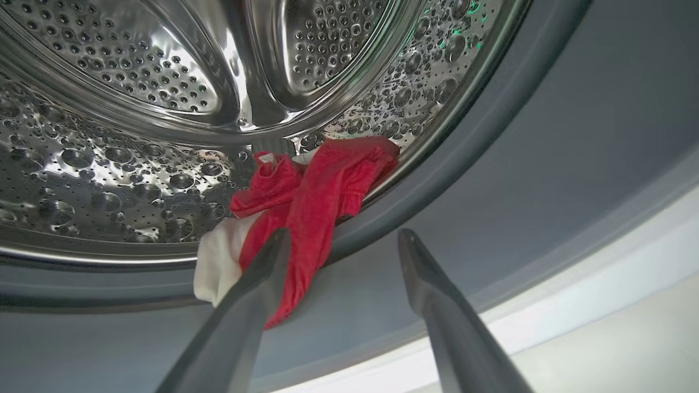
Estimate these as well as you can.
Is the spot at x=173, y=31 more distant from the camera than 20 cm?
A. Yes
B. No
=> A
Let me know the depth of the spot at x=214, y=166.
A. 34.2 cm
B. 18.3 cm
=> A
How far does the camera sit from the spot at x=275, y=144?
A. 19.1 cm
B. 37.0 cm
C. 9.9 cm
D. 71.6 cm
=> B
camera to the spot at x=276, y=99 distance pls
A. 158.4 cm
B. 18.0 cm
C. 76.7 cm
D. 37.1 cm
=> D
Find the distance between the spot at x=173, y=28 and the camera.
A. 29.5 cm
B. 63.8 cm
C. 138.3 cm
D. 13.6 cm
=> A
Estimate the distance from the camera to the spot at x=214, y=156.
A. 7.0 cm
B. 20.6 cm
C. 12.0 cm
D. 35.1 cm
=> D
